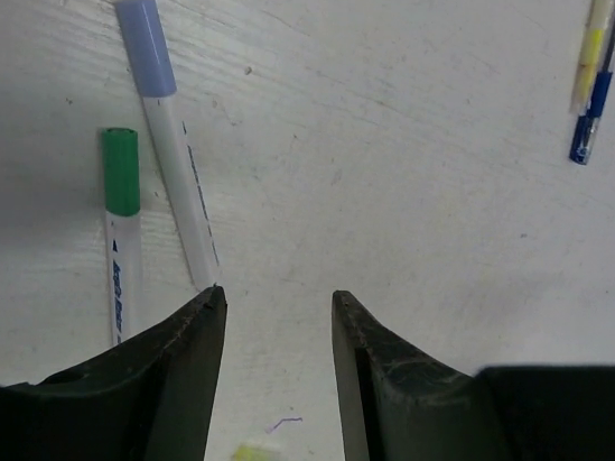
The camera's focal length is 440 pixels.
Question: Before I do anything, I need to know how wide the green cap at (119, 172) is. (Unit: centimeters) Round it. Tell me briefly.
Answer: Measured across, the green cap at (119, 172) comes to 1cm.

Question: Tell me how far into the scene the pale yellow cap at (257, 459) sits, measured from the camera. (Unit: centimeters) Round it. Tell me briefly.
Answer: The distance between the lens and the pale yellow cap at (257, 459) is 28cm.

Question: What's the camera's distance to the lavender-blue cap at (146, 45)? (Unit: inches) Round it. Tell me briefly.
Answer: The estimated depth of the lavender-blue cap at (146, 45) from the camera is 6in.

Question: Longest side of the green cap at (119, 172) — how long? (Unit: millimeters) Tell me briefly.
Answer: In real life, the green cap at (119, 172) is about 32mm long.

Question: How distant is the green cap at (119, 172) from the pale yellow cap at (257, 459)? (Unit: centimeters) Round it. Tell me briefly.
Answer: Going straight from the pale yellow cap at (257, 459) to the green cap at (119, 172) covers 21cm.

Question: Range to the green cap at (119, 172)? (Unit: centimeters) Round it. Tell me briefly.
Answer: Along the camera's viewing axis, the green cap at (119, 172) is 16cm out.

